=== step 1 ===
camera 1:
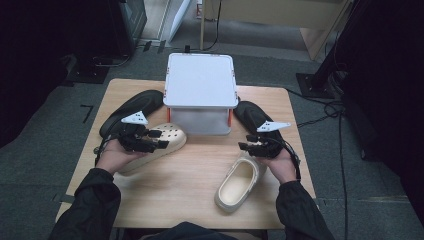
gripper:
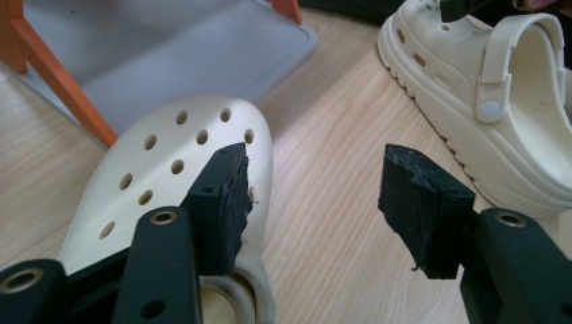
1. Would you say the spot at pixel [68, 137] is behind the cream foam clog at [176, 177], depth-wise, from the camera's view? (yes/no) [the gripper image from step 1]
Yes
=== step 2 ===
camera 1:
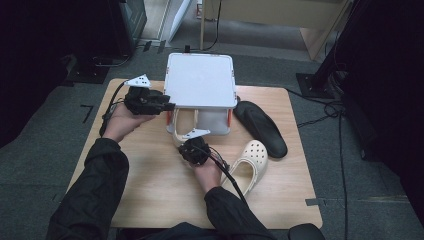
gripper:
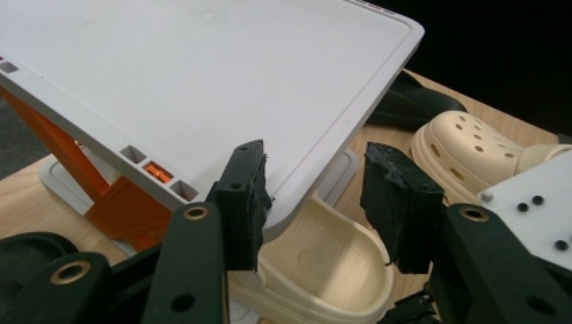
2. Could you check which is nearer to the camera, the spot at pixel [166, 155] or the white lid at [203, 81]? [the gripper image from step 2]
The spot at pixel [166, 155]
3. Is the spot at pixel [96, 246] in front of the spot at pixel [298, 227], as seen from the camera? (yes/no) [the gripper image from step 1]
Yes
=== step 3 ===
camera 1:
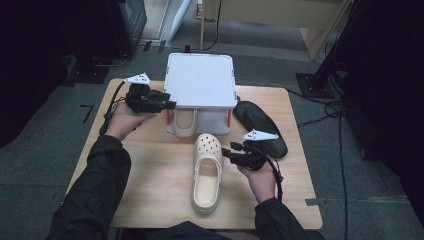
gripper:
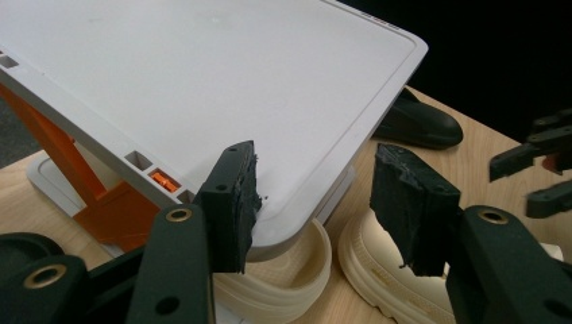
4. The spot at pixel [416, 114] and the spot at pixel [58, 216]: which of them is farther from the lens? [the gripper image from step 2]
The spot at pixel [416, 114]
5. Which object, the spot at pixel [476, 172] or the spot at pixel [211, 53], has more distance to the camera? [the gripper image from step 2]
The spot at pixel [476, 172]
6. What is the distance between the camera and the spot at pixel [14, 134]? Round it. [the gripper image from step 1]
21 centimeters
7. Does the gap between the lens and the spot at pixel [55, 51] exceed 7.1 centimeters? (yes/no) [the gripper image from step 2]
Yes
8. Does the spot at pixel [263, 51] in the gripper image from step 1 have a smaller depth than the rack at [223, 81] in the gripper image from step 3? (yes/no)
No
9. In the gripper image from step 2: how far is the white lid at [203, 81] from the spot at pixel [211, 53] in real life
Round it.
3 centimeters
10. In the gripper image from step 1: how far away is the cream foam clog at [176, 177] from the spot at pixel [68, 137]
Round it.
13 centimeters
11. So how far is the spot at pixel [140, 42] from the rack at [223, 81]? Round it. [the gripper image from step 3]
6 centimeters
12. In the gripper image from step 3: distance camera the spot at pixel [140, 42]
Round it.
17 centimeters
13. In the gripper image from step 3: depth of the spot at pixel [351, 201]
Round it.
34 centimeters
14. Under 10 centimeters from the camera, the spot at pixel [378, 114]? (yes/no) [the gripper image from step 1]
No
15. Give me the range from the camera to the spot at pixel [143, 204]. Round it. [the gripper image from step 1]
13 centimeters
